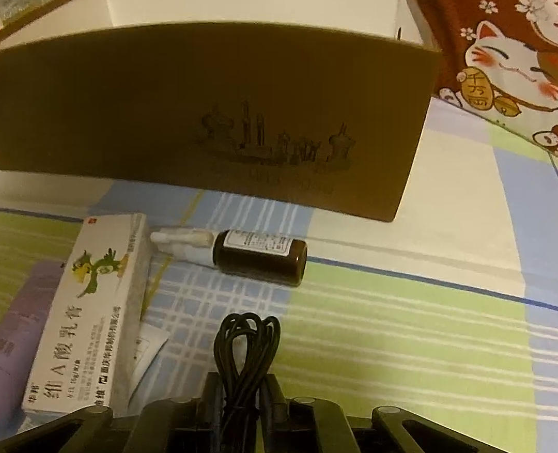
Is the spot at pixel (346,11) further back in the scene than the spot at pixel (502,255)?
Yep.

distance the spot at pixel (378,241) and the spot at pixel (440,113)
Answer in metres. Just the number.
0.198

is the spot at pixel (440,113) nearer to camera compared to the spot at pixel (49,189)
Nope.

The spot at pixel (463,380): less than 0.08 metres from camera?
Nope.

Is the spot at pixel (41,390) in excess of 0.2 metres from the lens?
Nope.

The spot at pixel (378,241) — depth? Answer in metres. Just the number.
0.233

